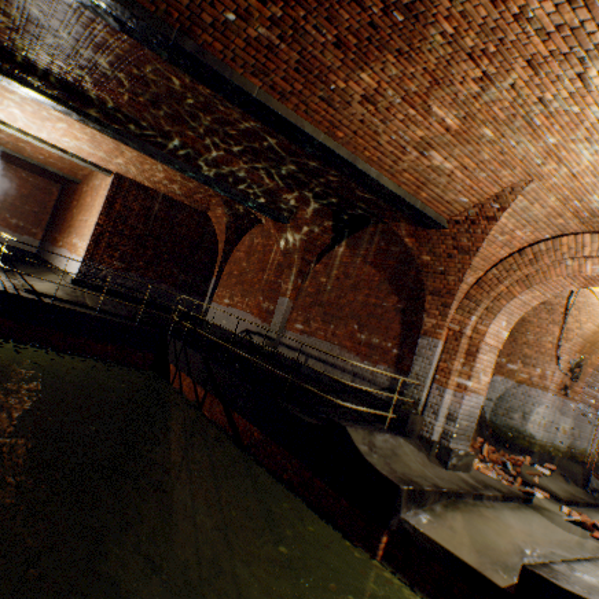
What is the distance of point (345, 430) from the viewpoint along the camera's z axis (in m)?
7.62

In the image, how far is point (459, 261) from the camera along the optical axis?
8.94 metres

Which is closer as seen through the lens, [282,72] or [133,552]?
[282,72]

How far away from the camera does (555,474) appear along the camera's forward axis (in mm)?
12657

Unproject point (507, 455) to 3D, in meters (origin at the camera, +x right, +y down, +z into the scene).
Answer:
(5.42, 4.08, 12.63)

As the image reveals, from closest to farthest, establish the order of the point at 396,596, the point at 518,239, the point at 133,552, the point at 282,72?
1. the point at 282,72
2. the point at 396,596
3. the point at 518,239
4. the point at 133,552

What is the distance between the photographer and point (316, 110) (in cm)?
600

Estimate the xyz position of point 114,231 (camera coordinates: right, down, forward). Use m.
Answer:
(-6.26, -2.32, 14.12)

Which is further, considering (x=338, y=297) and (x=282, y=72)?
(x=338, y=297)

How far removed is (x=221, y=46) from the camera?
504 centimetres

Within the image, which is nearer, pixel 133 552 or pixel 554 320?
pixel 133 552

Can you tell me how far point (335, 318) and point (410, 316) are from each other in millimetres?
2210

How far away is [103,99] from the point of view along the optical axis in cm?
821

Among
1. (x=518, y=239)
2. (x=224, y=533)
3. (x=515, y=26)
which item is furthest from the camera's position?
(x=224, y=533)

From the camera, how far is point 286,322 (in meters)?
13.2

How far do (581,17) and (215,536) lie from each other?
33.0ft

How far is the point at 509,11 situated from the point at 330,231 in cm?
857

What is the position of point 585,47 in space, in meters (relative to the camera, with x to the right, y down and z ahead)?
(2.45, -2.19, 3.98)

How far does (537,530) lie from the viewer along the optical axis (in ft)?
24.9

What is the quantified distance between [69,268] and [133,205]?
324 centimetres

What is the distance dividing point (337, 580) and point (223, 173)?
850 cm

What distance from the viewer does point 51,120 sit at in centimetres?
1120

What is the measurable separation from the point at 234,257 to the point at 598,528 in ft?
40.4
